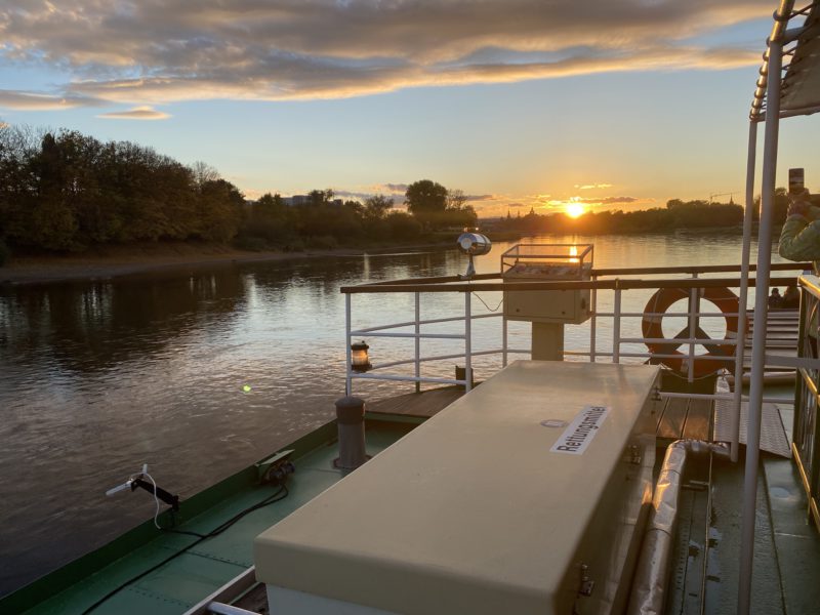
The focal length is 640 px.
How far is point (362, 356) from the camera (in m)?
6.97
